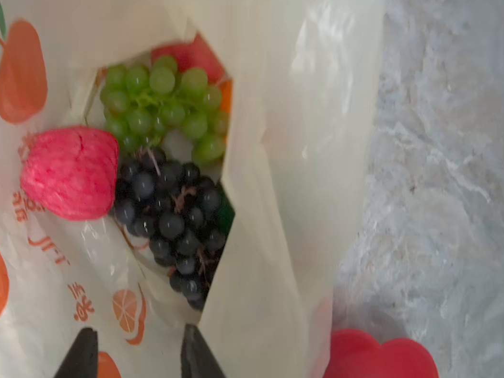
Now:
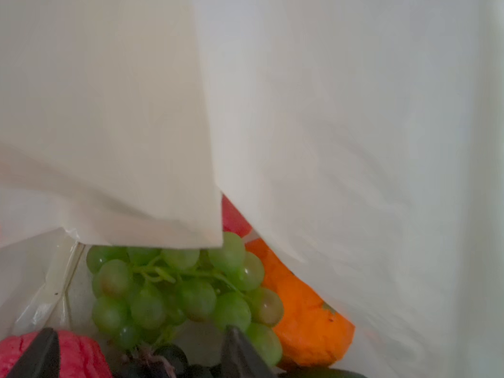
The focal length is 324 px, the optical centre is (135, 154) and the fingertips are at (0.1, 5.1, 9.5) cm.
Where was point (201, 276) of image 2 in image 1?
[177, 102]
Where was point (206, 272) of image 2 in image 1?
[182, 99]
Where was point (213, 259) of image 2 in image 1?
[185, 88]
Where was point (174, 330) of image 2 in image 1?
[159, 137]
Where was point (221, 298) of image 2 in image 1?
[189, 116]
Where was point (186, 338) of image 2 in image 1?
[170, 141]
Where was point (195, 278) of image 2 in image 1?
[173, 103]
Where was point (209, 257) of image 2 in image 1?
[183, 88]
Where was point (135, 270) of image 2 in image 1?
[131, 98]
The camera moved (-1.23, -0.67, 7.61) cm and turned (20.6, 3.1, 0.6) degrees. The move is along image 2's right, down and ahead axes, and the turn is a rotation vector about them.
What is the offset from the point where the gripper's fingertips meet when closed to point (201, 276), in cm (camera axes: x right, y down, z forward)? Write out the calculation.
In image 1: (177, 102)
Lens distortion: small, but non-square pixels can throw off triangulation
Estimated depth ≈ 15.7 cm
Right of the camera ≈ 3.2 cm
Down from the camera ≈ 5.5 cm
Offset = (right, down, depth) - fingertips = (3.2, 5.5, 15.7) - (0.1, 5.1, 9.5) = (3.1, 0.4, 6.2) cm
Between the fingers? no
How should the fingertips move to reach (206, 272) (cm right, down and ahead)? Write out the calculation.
In image 1: (182, 99)
Lens distortion: small, but non-square pixels can throw off triangulation
Estimated depth ≈ 15.7 cm
Right of the camera ≈ 3.5 cm
Down from the camera ≈ 5.3 cm
Offset = (right, down, depth) - fingertips = (3.5, 5.3, 15.7) - (0.1, 5.1, 9.5) = (3.4, 0.2, 6.2) cm
Between the fingers? no
